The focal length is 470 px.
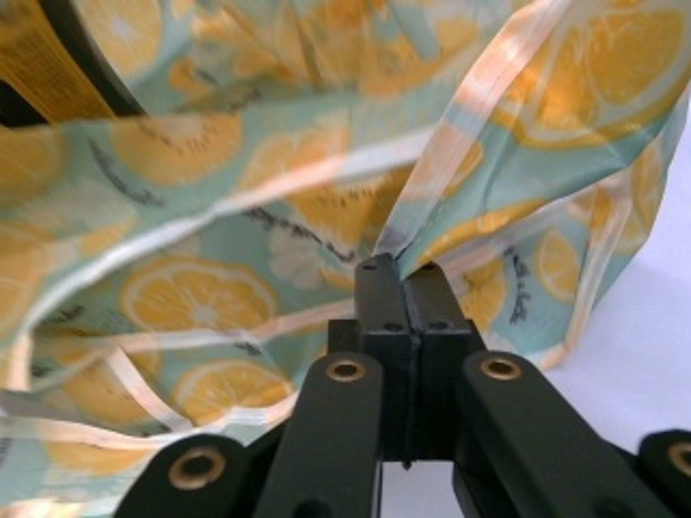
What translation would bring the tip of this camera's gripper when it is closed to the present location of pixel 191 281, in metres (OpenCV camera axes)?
(-0.063, 0.001, 0.047)

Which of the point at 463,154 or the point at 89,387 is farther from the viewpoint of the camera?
the point at 89,387

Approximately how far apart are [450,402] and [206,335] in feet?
0.38

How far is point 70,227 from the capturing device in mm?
163

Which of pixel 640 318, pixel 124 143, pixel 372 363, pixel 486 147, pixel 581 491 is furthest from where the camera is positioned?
pixel 640 318

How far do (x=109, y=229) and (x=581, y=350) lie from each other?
0.610ft

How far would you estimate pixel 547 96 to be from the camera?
0.10 m

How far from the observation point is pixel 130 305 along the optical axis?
0.537ft

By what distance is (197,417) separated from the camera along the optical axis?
18.4 cm

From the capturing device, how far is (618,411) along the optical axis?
0.583ft

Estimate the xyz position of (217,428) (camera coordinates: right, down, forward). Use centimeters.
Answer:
(-5.0, 6.6, 18.3)

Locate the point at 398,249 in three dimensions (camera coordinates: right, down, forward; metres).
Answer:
(0.014, -0.002, 0.119)

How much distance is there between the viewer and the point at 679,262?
0.20m

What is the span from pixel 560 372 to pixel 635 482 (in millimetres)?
152

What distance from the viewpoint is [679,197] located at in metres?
0.22

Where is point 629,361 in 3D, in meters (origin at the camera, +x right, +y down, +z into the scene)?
(0.115, 0.042, 0.186)

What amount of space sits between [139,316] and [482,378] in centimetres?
13.5

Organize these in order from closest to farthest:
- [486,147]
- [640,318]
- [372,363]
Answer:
[372,363] → [486,147] → [640,318]

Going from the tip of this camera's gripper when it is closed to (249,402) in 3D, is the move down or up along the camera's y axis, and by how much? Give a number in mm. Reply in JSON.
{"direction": "down", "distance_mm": 50}

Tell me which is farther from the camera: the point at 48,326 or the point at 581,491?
the point at 48,326

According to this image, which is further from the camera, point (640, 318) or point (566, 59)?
point (640, 318)

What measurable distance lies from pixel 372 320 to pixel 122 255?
106mm

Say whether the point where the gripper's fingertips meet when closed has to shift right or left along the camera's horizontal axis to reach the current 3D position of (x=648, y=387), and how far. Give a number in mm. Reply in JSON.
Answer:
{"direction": "right", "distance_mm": 108}

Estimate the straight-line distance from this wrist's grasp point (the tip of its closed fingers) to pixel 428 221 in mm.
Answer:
18

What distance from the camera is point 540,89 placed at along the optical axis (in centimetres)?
9.4

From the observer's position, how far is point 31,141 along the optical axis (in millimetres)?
154

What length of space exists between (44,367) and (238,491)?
150 mm
